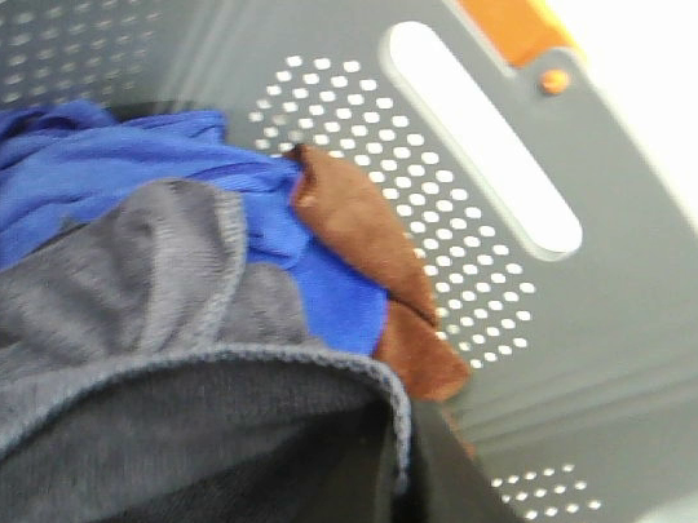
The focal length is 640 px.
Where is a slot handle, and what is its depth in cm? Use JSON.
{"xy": [485, 137], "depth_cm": 26.0}
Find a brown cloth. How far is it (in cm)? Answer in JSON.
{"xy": [376, 246], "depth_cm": 28.5}
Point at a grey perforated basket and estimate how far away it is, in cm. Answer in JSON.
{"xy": [608, 336], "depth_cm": 26.3}
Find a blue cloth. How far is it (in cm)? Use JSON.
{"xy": [102, 168], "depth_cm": 25.3}
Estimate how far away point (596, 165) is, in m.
0.239
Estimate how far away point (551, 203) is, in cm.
25.7
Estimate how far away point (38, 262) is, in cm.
19.5
